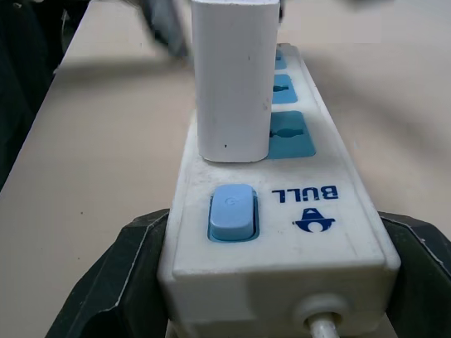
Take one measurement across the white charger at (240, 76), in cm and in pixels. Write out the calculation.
Physical size ≈ 2.1 cm
Edges: (195, 76), (273, 76)
Size in the image = 273 − 195 = 78 px
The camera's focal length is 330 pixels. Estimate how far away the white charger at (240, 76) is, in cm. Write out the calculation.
Depth = focal length × physical size ÷ size in the image = 330 × 2.1 ÷ 78 = 8.9 cm
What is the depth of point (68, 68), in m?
0.271
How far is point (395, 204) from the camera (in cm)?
13.4
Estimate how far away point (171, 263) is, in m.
0.072
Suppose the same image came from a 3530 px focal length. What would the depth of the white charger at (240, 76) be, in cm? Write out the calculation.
Depth = focal length × physical size ÷ size in the image = 3530 × 2.1 ÷ 78 = 95.0 cm
